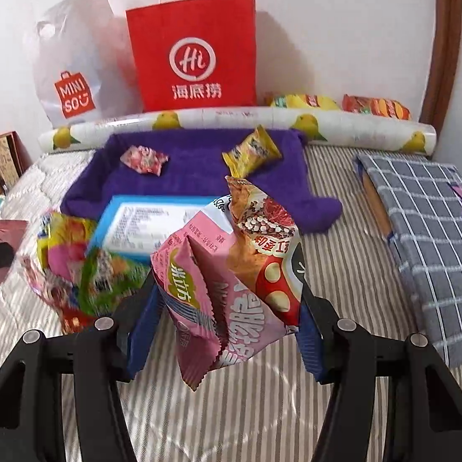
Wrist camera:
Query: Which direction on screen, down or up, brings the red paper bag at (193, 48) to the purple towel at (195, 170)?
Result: down
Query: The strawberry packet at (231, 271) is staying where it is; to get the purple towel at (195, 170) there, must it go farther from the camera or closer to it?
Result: closer
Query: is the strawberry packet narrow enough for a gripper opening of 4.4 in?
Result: Yes
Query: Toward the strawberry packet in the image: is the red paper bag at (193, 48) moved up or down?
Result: down
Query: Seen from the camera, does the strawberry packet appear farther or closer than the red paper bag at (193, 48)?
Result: closer
